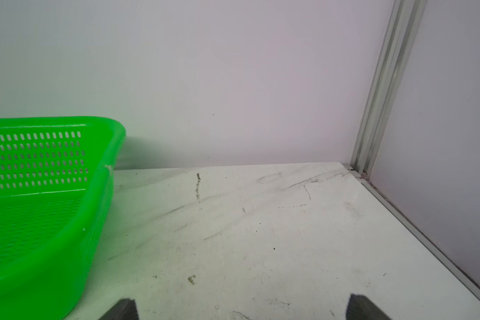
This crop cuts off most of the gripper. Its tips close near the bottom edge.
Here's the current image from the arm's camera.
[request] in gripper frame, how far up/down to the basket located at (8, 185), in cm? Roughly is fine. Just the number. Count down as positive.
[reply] 7
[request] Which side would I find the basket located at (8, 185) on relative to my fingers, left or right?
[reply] left
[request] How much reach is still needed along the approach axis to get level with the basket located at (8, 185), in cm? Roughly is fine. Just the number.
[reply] 22
